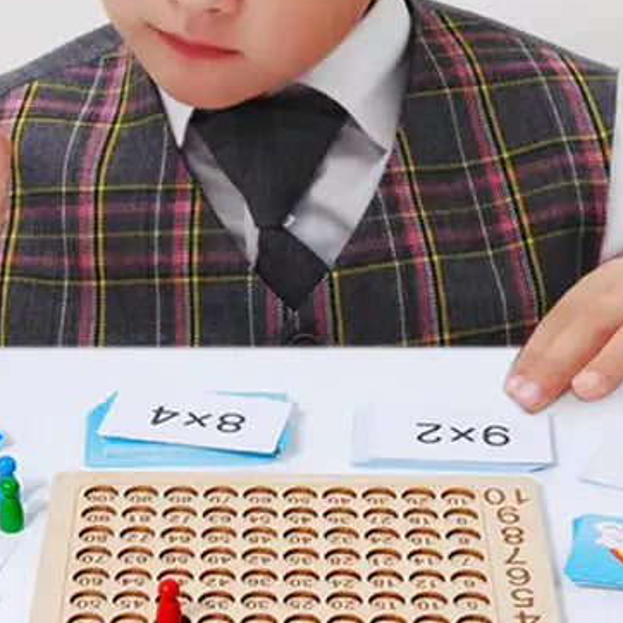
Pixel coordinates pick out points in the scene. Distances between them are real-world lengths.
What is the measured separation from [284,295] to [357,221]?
70 mm

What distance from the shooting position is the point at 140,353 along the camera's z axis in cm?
75

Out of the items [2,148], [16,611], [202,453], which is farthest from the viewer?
[2,148]

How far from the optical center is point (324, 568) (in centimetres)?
56

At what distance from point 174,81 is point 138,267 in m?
0.11

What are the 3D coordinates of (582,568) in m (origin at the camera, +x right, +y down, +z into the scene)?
(0.08, 0.08, 0.56)

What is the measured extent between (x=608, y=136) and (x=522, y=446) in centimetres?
46

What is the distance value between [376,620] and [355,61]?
22.4 inches

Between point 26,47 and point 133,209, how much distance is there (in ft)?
0.98

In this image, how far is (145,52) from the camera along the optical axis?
1.01m

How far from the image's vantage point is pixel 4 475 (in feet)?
1.99

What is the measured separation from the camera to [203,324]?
102 cm

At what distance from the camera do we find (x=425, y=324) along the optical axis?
1.04 m

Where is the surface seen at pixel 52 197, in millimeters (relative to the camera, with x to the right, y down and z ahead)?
(-155, -68, 1049)

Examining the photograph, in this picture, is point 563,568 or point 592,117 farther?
point 592,117

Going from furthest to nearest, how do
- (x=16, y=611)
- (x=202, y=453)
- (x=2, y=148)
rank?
(x=2, y=148) > (x=202, y=453) > (x=16, y=611)

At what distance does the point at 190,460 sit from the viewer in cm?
64

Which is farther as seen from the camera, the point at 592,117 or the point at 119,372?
the point at 592,117

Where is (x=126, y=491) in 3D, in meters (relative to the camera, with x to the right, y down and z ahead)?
(-0.06, 0.06, 0.61)

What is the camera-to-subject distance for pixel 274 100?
1.04 meters

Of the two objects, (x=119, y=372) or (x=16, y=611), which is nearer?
(x=16, y=611)

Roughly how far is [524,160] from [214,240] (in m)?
0.20

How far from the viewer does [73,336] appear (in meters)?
1.06
